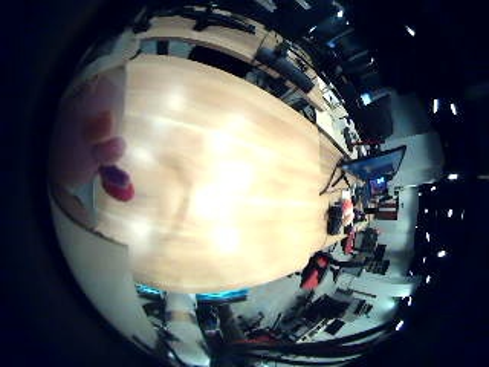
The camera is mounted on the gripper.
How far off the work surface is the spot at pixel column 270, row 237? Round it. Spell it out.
Zero centimetres.

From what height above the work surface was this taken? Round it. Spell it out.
Thirty centimetres.

